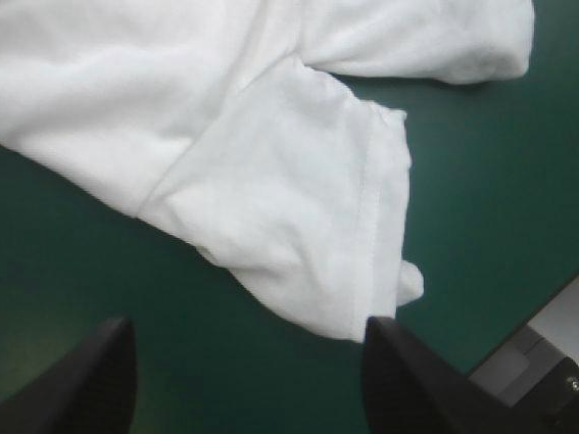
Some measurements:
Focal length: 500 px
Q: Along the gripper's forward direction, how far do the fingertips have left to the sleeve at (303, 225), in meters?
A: 0.097 m
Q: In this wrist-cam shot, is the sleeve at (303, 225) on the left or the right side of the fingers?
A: Right
